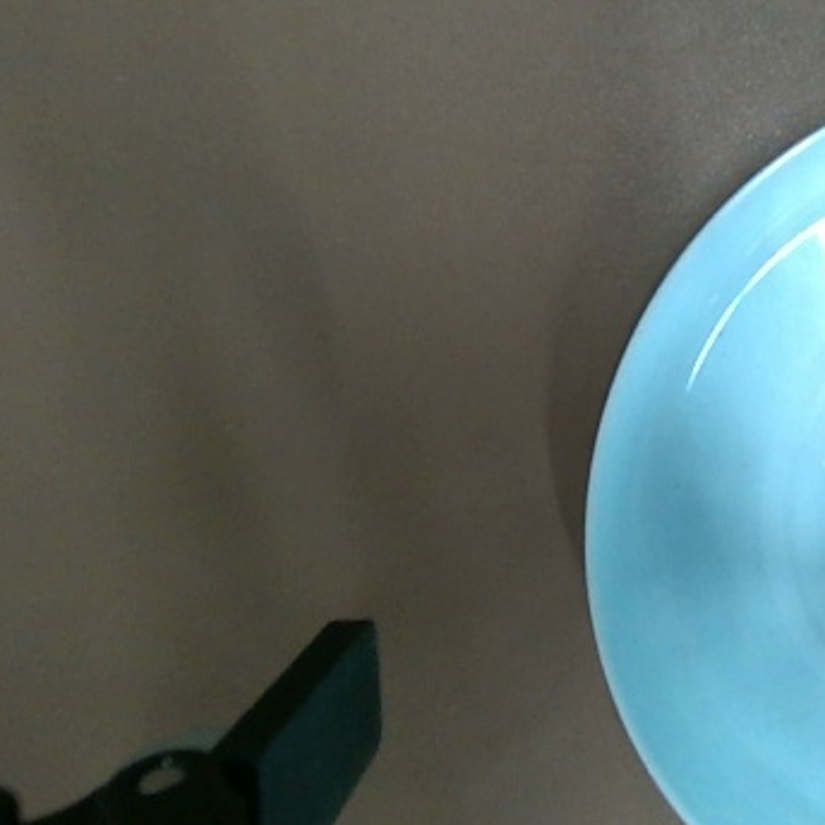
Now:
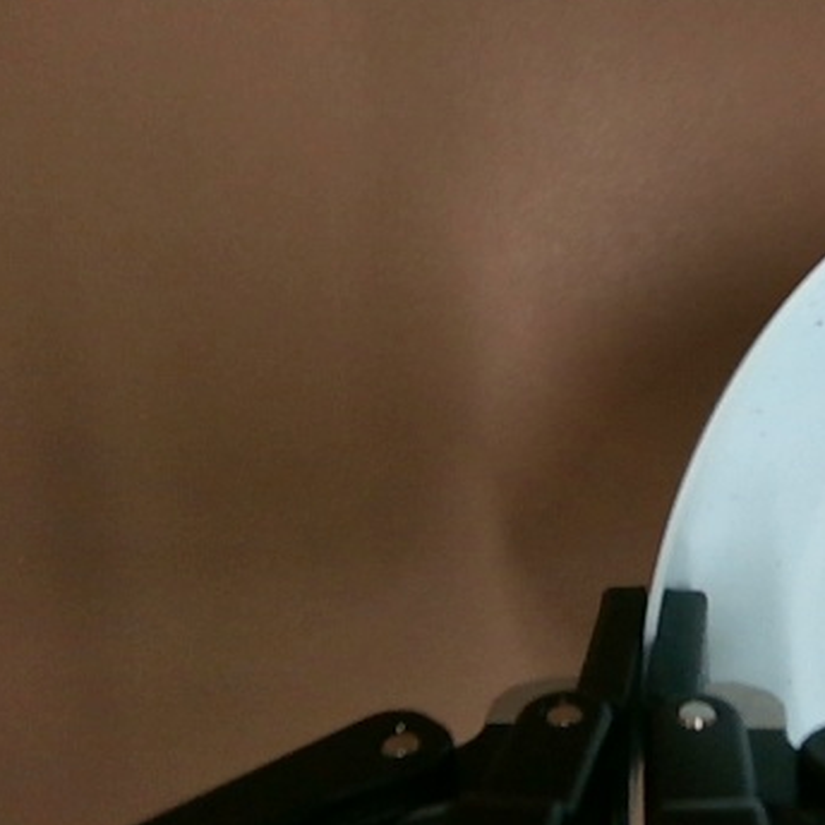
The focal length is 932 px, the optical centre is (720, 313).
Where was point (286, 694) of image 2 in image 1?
[548, 567]
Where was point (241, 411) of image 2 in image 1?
[456, 222]
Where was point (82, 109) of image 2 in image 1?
out of view
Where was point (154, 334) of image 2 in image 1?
[346, 136]
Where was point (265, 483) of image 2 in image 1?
[494, 310]
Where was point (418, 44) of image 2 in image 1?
out of view
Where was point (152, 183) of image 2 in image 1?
out of view
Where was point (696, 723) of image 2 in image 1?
on the gripper
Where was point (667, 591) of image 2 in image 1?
on the gripper
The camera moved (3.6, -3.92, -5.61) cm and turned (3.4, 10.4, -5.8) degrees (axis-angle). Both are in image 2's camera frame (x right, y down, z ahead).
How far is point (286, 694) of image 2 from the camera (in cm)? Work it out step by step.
Same point in image 1: (548, 567)
Lens distortion: small
With the camera's turn undone = (548, 567) rotated by (-3.4, -10.4, 5.8) degrees = (330, 614)
Disparity in y = 614 − 694 = -80 px
Pixels from centre = 614 − 313 = 301 px
Depth = (focal length × move down − pixels from centre × move ahead) ÷ disparity = (932 × (-3.92) − 301 × (-5.61)) ÷ (-80) = (-3653.44 − (-1688.61)) ÷ (-80) = -1964.83 ÷ (-80) = 24.6 cm
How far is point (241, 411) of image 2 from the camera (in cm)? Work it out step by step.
Same point in image 1: (456, 222)
Lens distortion: small
With the camera's turn undone = (456, 222) rotated by (-3.4, -10.4, 5.8) degrees = (272, 236)
Disparity in y = 236 − 411 = -175 px
Pixels from centre = 236 − 313 = -77 px
Depth = (focal length × move down − pixels from centre × move ahead) ÷ disparity = (932 × (-3.92) − (-77) × (-5.61)) ÷ (-175) = (-3653.44 − 431.97) ÷ (-175) = -4085.41 ÷ (-175) = 23.3 cm
